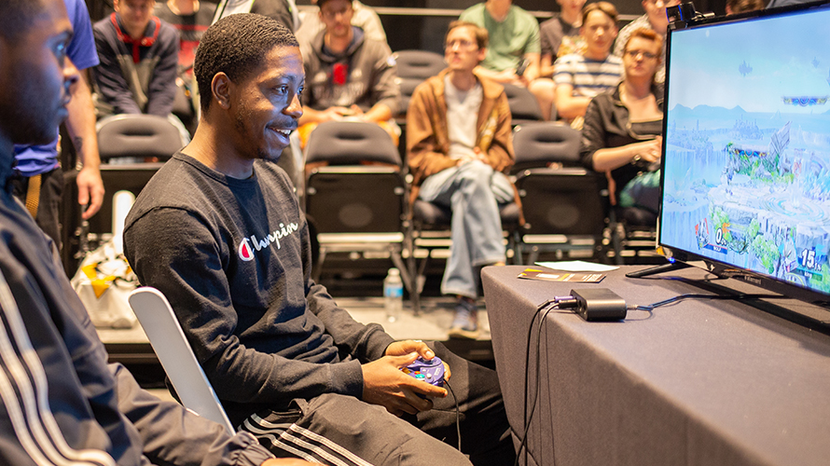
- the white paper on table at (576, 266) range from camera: 8 feet
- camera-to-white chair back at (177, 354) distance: 6 feet
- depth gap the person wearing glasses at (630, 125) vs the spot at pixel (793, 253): 7 feet
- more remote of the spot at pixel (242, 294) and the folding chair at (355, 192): the folding chair at (355, 192)
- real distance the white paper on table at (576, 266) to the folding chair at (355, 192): 6 feet
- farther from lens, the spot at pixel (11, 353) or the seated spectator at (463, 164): the seated spectator at (463, 164)
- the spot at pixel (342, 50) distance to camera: 14 feet
